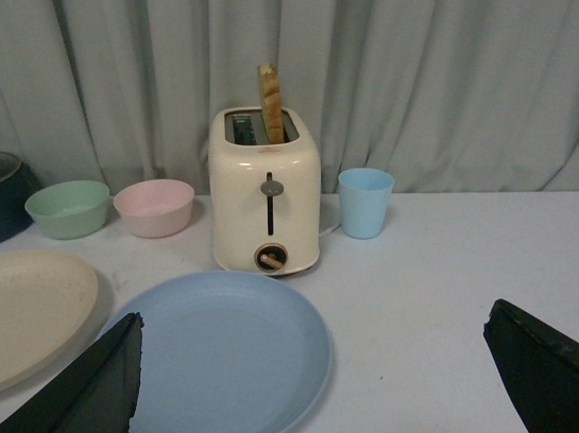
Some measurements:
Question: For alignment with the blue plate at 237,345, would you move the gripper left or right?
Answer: left

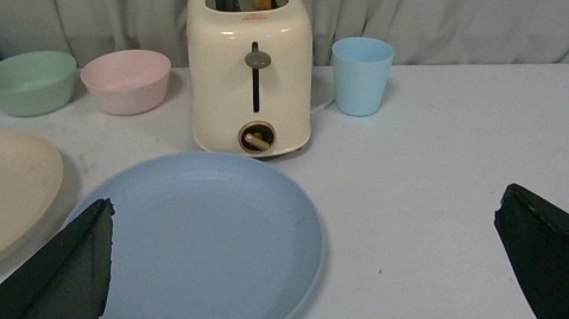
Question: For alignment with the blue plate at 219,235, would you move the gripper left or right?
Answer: left

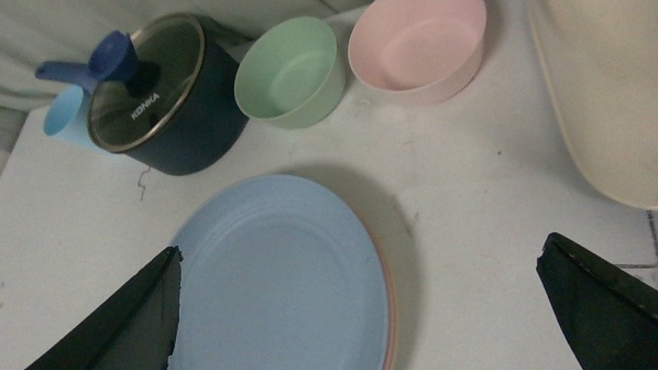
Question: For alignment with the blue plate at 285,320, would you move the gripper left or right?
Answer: left

